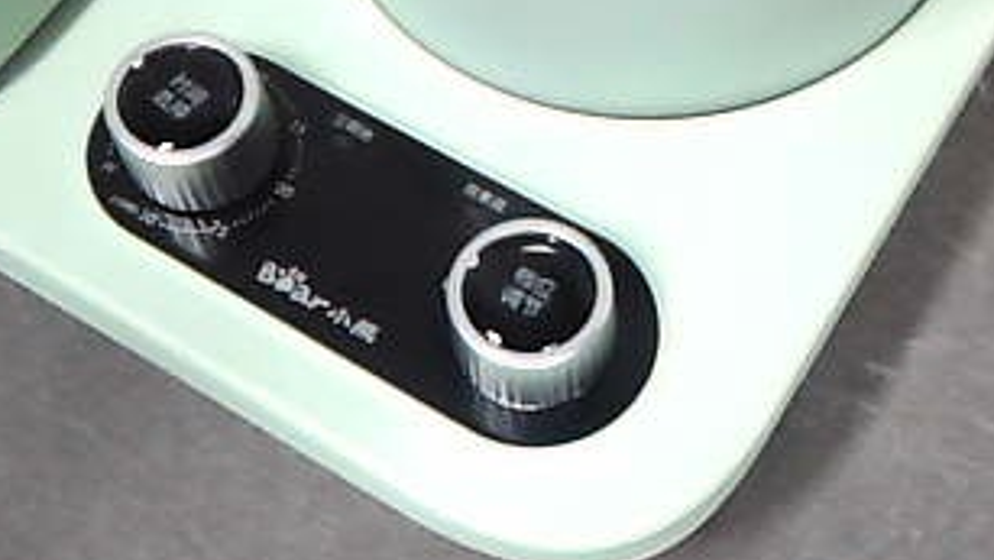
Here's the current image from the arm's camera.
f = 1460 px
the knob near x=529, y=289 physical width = 3.2 centimeters.
